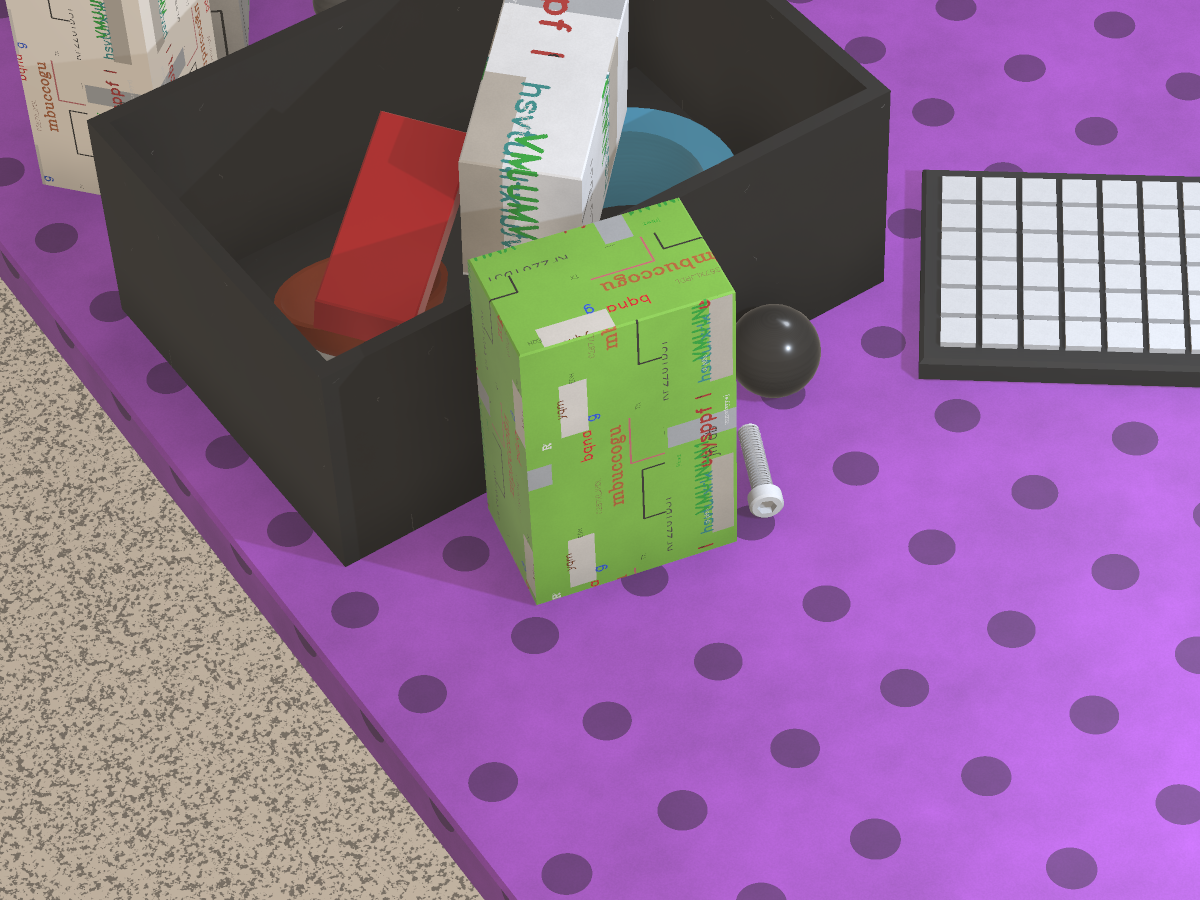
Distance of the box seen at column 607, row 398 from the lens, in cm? 147
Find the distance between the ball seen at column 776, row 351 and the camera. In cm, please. 159
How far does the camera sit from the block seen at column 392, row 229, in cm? 156
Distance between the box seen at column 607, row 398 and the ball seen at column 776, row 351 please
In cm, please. 15
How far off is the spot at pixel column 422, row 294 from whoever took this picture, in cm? 154
